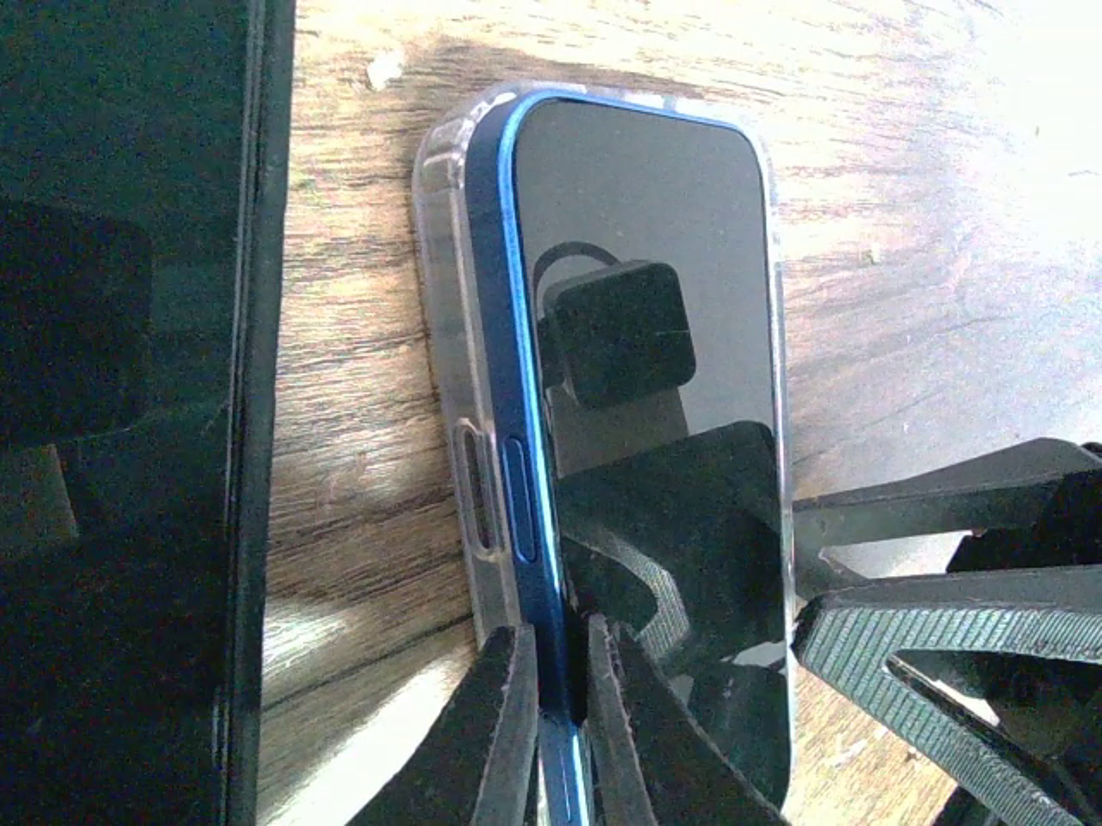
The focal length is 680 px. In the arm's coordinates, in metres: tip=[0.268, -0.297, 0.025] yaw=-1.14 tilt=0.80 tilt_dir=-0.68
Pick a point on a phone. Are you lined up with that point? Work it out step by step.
Phone: pixel (603, 288)
Spot straight below the gripper: (562, 664)
Gap right in the image ≈ 0.007 m
Gap up in the image ≈ 0.053 m
Image right, in the arm's axes = (cos(yaw), sin(yaw)) = (cos(-1.14), sin(-1.14)) = (0.418, -0.909)
Image up, in the arm's axes = (-sin(yaw), cos(yaw)) = (0.909, 0.418)
Move = gap right · image right + gap up · image up = 0.007 · (0.418, -0.909) + 0.053 · (0.909, 0.418) = (0.051, 0.016) m
Target = tip + move = (0.268, -0.297) + (0.051, 0.016) = (0.319, -0.281) m
Length of the move = √(0.051² + 0.016²) = 0.053 m
Lined up (within 0.02 m)? 0.053 ≥ 0.02, so no
